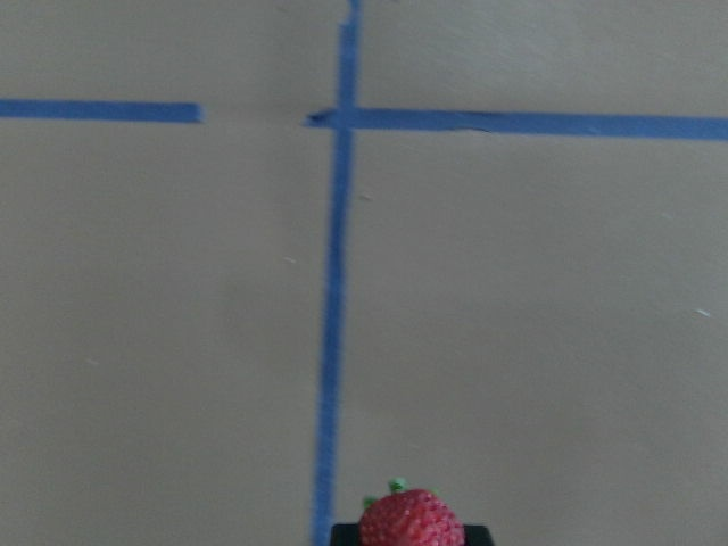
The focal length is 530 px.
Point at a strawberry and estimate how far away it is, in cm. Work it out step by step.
Position in the image: (407, 518)
Edge pixels: (364, 512), (452, 512)
Apparent size = 452 − 364 = 88 px
Physical size ≈ 2.5 cm
Distance = focal length × physical size / apparent size = 530 × 2.5 / 88 = 15.1 cm
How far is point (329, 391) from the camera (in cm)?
24.6
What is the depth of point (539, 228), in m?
0.239
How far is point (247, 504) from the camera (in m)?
0.248
